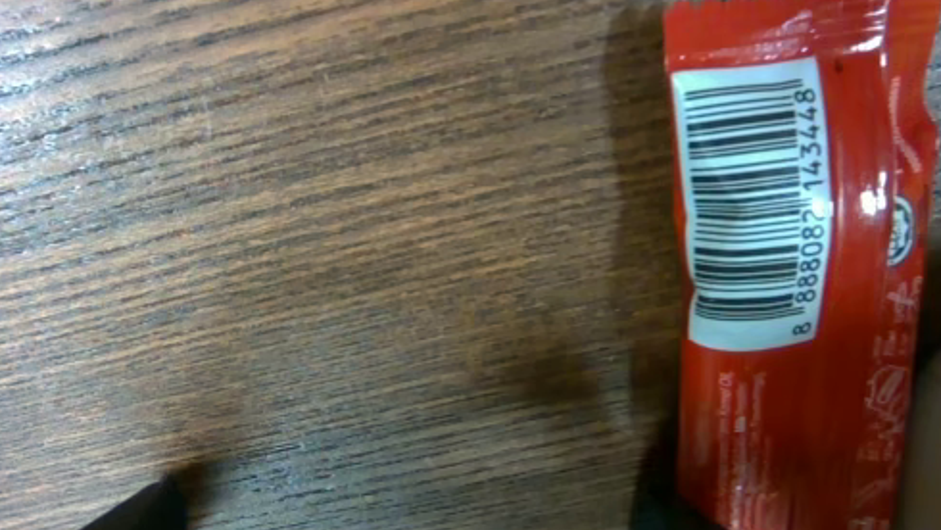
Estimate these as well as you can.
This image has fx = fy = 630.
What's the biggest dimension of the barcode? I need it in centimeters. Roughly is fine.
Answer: Approximately 3 centimetres.
